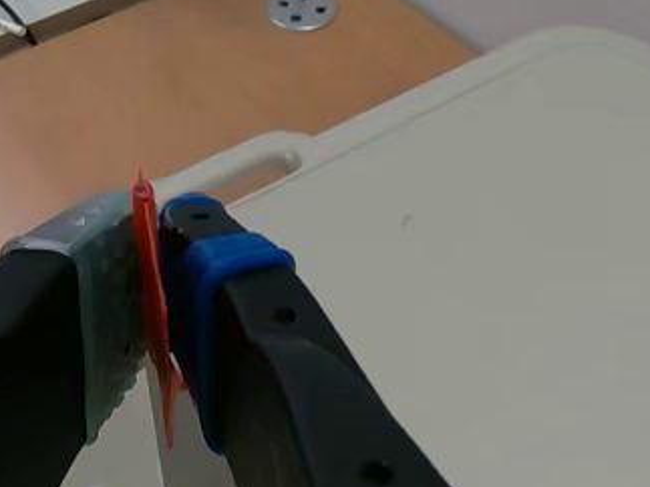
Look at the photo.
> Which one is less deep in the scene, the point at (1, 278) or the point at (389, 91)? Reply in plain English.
The point at (1, 278) is nearer.
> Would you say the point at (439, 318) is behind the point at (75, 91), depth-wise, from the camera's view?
nope
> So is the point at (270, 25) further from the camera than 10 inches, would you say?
yep
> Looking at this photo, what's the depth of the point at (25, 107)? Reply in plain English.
Its depth is about 29.3 inches.
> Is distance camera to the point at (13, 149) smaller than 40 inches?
yep
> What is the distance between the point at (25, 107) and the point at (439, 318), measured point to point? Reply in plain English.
It's about 21.3 inches.
